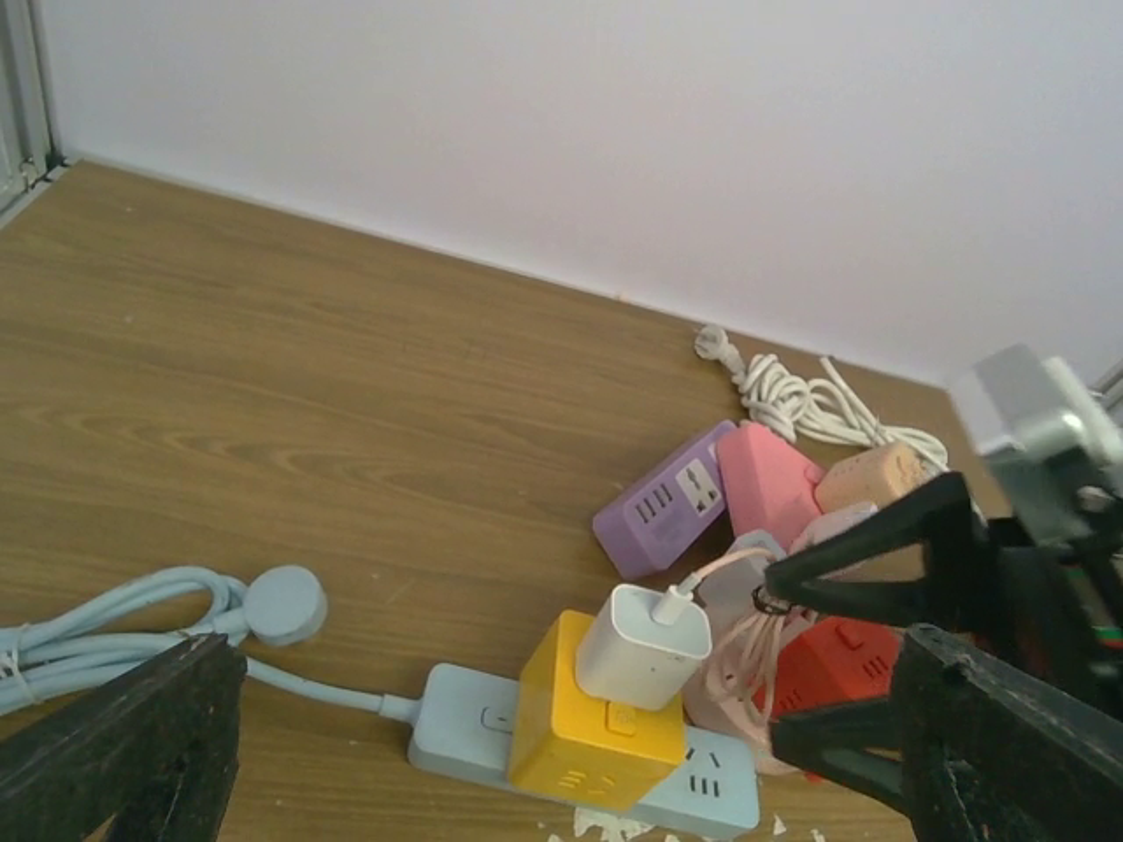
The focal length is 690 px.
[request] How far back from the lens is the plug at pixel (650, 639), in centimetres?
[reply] 25.8 centimetres
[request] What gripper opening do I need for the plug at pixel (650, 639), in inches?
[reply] 1.6 inches
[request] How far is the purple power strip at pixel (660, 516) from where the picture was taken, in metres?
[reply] 0.439 metres
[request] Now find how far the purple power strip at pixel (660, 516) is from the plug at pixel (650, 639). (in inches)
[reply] 7.3 inches
